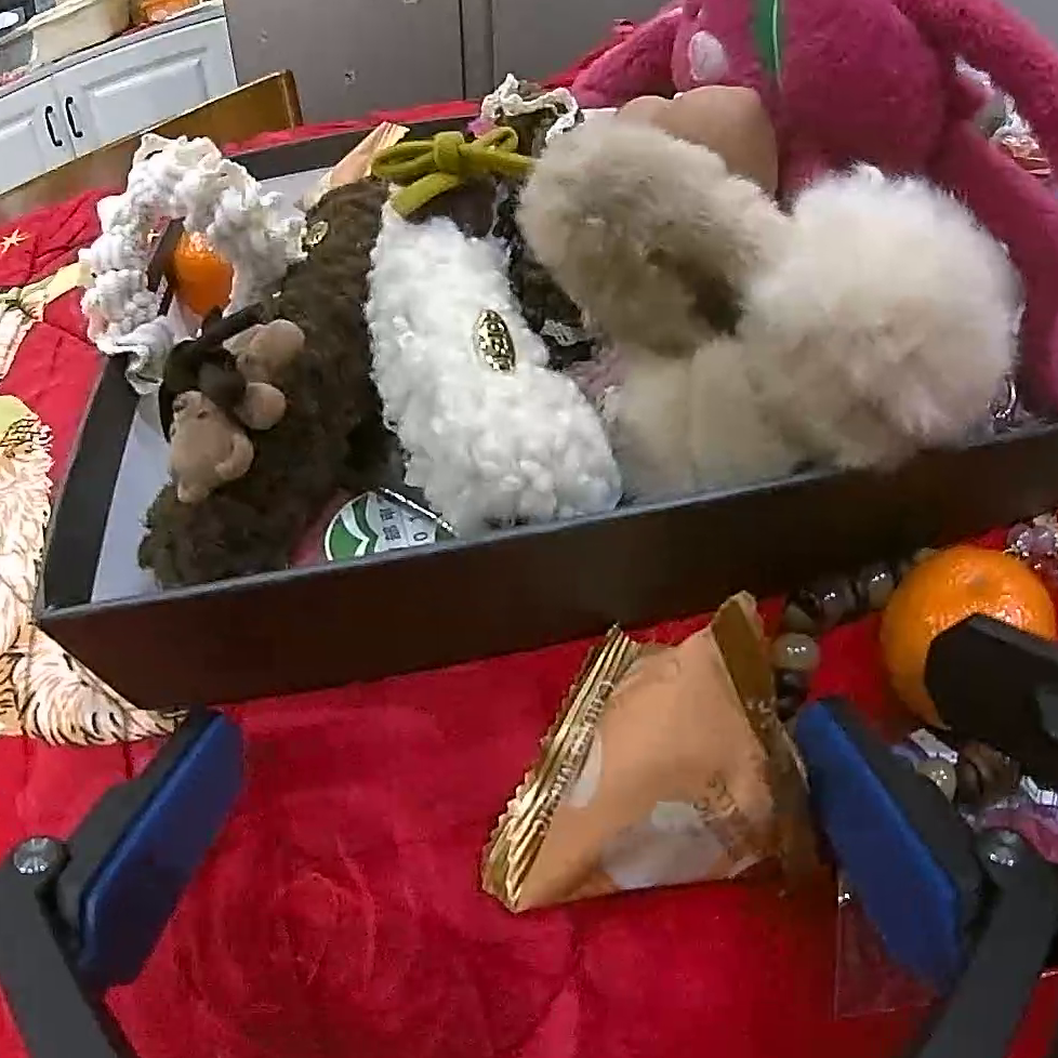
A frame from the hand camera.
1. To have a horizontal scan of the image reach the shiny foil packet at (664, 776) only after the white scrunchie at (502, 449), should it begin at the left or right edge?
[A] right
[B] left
[B] left
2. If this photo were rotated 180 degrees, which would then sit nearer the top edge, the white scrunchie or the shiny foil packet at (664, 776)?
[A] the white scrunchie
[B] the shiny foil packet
[B] the shiny foil packet
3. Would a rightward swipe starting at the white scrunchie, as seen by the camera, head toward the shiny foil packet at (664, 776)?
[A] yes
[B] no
[A] yes
